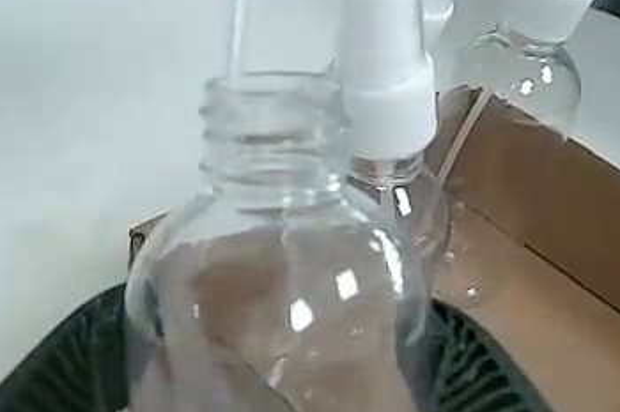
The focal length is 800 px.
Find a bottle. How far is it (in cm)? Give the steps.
Pixel: (275, 301)
Edges: (126, 344), (427, 342)
Span in pixels = sqrt((427 - 126)**2 + (344 - 342)**2) = 301 px
Physical span ~ 4.4 cm
Depth = focal length * physical span / span in pixels = 800 * 4.4 / 301 = 11.7 cm
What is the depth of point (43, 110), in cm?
35.0
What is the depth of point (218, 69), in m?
0.397
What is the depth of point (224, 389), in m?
0.112
